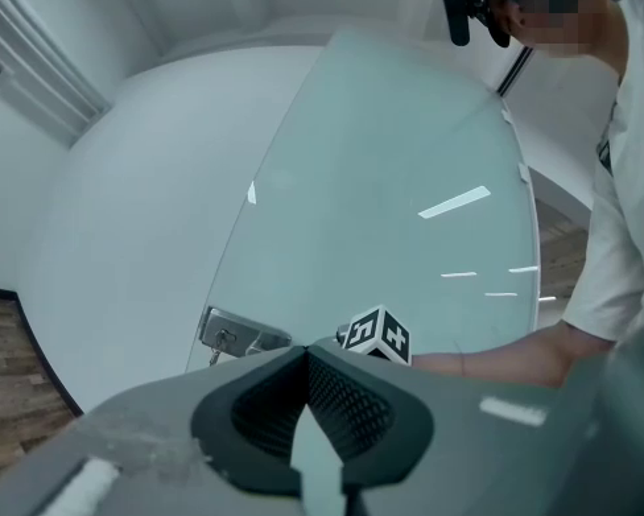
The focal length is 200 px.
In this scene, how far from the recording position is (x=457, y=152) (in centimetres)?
57.5

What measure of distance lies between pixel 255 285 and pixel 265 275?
1.46 inches

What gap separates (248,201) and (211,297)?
0.916 feet

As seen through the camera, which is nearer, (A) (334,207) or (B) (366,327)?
(B) (366,327)

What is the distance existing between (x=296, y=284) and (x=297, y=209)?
0.642ft

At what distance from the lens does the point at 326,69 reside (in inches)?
24.62

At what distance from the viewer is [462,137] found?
59.0 centimetres

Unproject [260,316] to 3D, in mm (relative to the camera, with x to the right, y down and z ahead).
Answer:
(-145, 142, 457)

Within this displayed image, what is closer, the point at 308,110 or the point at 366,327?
the point at 366,327

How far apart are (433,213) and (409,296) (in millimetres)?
244

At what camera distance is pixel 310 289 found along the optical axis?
0.48m

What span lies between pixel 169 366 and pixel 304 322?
0.43 meters

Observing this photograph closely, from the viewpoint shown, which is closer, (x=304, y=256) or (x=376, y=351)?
(x=376, y=351)

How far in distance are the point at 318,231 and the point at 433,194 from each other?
0.36 meters

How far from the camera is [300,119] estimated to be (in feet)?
1.86

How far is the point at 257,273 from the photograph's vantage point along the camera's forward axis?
0.48m

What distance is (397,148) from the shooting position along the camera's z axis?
22.05 inches

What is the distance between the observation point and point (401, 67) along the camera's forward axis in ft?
2.13

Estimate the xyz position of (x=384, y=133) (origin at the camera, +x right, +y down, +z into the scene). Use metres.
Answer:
(0.211, -0.394, 0.568)

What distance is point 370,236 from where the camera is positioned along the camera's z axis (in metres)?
0.51

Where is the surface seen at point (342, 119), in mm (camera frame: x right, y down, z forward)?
(78, -454, 572)
